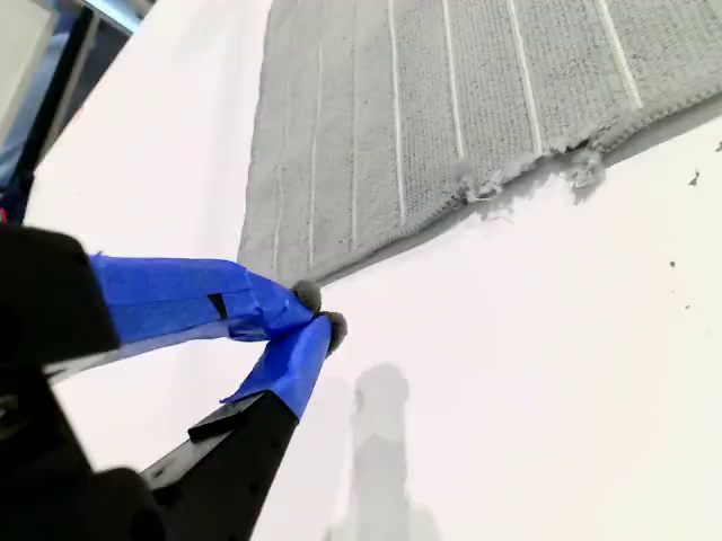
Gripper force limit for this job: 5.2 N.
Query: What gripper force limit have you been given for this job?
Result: 5.2 N
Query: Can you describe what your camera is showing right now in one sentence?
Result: A black gripper with blue tape on its fingers is over a white surface, next to a grey striped cloth with a frayed edge.
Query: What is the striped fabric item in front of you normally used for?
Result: It is normally used for wiping or drying things.
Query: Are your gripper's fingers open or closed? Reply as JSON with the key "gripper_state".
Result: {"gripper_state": "closed"}
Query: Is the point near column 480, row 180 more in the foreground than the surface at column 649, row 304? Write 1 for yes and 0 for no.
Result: 0
